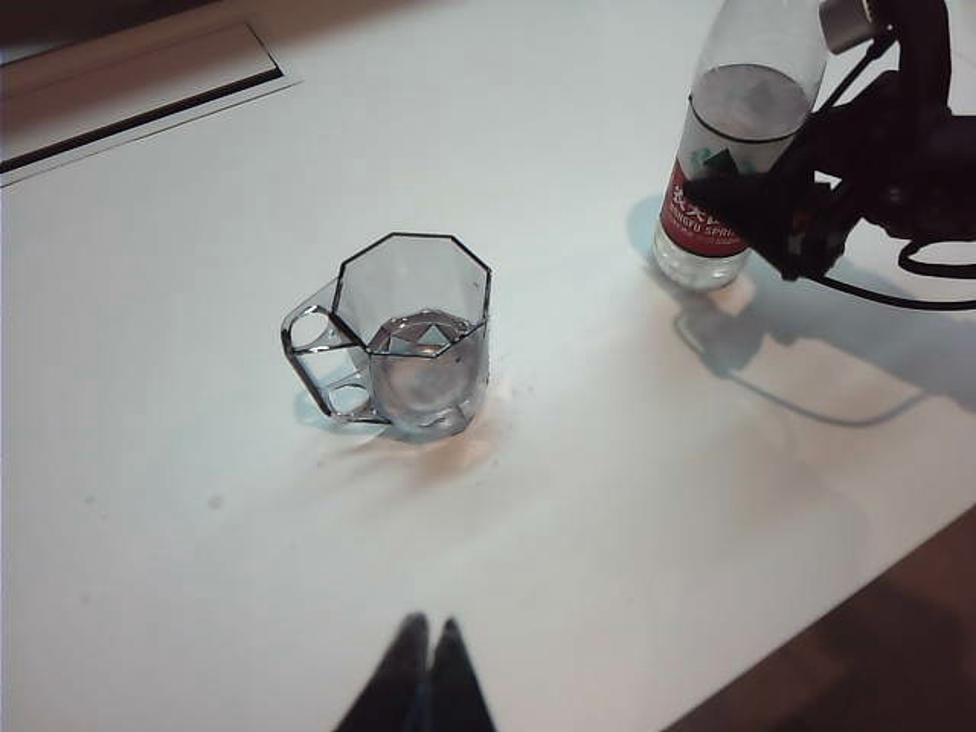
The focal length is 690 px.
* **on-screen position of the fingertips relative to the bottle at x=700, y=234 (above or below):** Below.
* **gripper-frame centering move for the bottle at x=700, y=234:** Right: 12.9 centimetres, down: 5.5 centimetres.
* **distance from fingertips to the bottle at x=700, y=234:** 37.7 centimetres.
